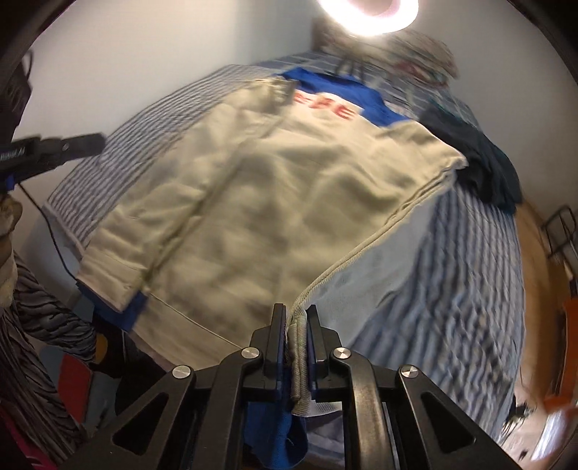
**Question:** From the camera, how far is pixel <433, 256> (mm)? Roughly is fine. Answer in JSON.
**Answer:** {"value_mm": 263}

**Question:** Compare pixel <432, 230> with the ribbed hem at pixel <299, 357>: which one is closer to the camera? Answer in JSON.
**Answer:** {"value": "ribbed hem at pixel <299, 357>"}

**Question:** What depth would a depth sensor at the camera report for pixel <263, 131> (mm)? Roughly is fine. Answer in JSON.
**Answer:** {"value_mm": 306}

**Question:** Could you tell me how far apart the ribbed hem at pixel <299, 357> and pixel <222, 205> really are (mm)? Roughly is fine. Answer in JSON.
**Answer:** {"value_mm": 205}

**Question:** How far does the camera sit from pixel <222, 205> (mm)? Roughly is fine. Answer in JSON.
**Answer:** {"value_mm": 246}

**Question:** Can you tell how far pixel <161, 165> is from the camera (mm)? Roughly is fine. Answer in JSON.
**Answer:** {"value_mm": 269}

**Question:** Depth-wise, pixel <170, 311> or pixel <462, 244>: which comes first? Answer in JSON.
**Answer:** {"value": "pixel <170, 311>"}

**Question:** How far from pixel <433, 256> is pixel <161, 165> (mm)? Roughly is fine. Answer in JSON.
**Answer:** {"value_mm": 409}

